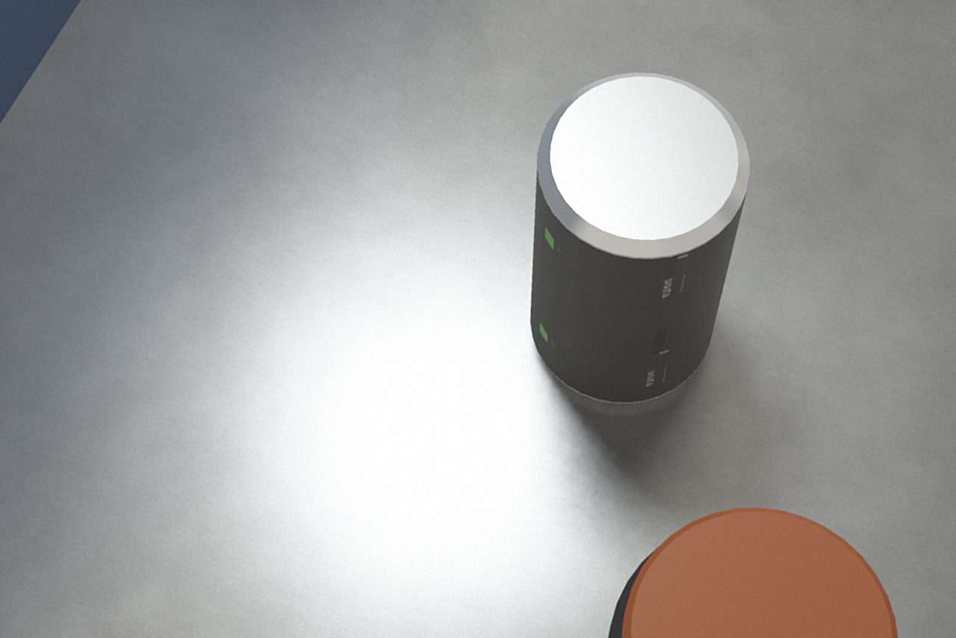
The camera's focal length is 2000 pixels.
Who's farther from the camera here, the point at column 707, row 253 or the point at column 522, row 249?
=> point at column 522, row 249
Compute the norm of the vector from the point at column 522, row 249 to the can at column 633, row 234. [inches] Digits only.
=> 5.5
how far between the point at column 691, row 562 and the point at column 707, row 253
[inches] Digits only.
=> 4.0
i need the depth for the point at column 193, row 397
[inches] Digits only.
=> 28.2
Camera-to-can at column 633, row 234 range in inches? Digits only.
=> 23.8
